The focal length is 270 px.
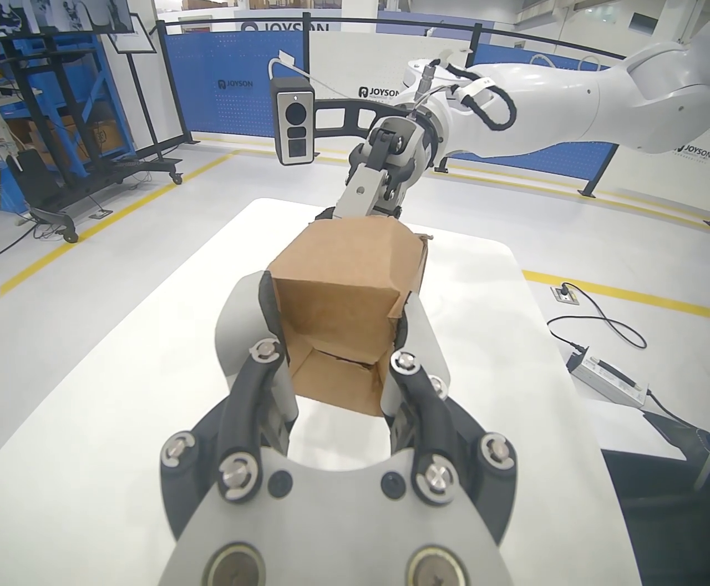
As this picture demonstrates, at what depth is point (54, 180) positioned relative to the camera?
1.56 meters

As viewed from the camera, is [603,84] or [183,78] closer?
[603,84]

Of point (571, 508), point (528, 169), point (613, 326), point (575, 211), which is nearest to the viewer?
point (571, 508)

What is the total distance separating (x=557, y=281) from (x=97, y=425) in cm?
192.6

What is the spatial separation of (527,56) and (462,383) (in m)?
2.93

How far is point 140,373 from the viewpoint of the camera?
0.29 metres

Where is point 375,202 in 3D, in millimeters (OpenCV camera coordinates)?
(25, -66, 184)

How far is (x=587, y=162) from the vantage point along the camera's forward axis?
7.637 ft

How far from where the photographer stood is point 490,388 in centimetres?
31.6

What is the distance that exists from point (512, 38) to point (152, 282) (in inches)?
124.30

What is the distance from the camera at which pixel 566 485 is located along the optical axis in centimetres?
24.1

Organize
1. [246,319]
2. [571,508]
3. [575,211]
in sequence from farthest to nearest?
[575,211] > [571,508] > [246,319]

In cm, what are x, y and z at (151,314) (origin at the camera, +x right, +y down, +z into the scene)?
(-25.7, 2.2, 35.5)

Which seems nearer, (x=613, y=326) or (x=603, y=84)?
(x=603, y=84)

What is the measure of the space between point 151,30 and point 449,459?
3854mm

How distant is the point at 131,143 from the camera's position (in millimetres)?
2311

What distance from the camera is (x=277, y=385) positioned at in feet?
0.28

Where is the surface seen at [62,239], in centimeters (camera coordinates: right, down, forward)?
(-170.9, -36.1, 152.4)

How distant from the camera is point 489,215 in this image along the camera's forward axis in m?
2.03

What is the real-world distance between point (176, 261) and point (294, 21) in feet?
7.77

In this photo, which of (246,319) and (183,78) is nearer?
(246,319)

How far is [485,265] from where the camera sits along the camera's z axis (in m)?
0.51

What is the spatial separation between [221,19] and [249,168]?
4.657 feet
